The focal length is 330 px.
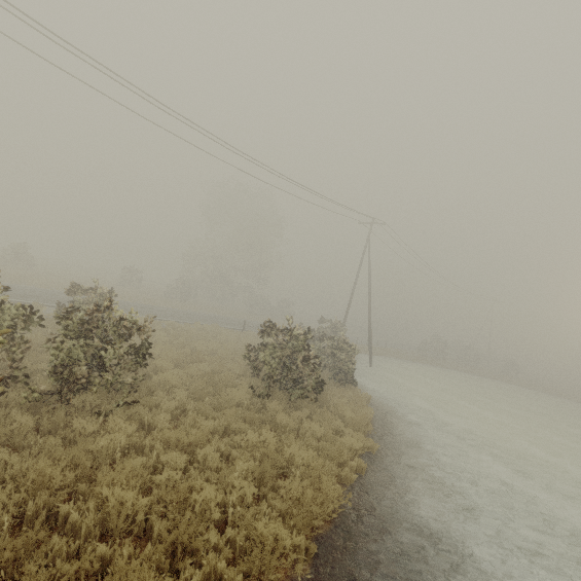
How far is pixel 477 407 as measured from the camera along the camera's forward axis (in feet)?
72.1

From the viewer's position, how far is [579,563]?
23.2 feet

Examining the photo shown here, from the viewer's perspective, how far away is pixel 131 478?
195 inches

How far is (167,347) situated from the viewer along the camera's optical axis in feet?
46.0

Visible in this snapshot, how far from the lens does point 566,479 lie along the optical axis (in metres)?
12.2

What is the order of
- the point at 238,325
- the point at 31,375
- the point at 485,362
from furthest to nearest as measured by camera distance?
the point at 485,362 > the point at 238,325 > the point at 31,375

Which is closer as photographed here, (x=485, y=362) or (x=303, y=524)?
(x=303, y=524)

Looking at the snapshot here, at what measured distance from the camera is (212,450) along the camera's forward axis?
21.3 feet

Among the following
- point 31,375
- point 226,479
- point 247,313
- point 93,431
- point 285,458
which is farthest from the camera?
point 247,313

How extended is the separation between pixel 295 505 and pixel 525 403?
31820mm

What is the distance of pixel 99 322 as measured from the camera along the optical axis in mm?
7692

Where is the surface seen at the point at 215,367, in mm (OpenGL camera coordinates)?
(-2949, -3017, -12744)

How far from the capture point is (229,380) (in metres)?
11.5

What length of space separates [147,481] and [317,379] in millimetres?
7103

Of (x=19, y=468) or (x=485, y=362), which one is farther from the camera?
(x=485, y=362)

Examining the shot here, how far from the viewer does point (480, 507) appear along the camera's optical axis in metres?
8.26

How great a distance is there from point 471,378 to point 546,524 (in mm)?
33062

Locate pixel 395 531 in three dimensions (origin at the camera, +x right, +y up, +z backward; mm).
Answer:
(1982, -4581, -6327)

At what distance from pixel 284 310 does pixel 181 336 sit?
107 feet

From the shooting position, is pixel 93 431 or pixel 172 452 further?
pixel 93 431
